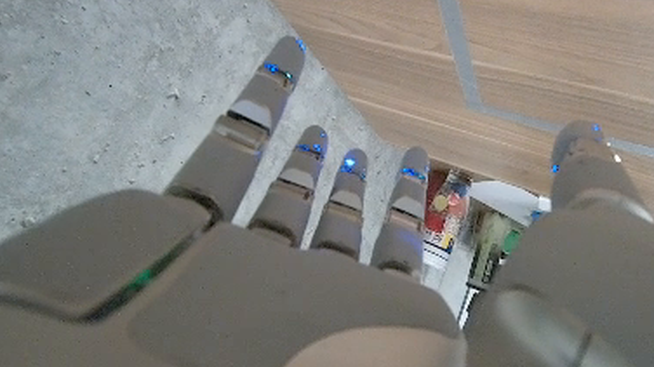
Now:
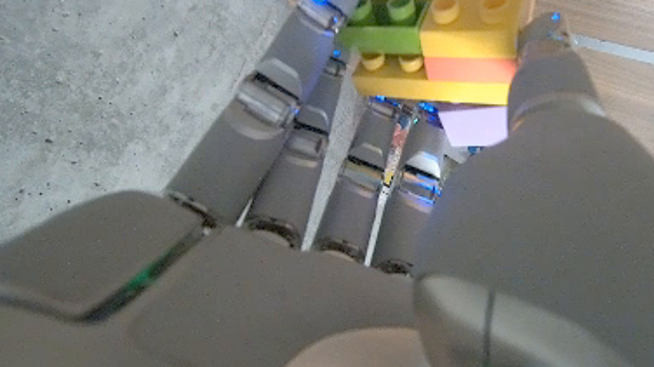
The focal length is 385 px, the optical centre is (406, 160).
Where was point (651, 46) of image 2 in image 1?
out of view
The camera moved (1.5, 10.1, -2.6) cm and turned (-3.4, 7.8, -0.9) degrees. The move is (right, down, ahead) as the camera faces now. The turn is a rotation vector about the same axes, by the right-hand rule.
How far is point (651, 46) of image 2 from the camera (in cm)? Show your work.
Match in image 1: out of view, so can't triangulate
Estimated depth ≈ 39.3 cm
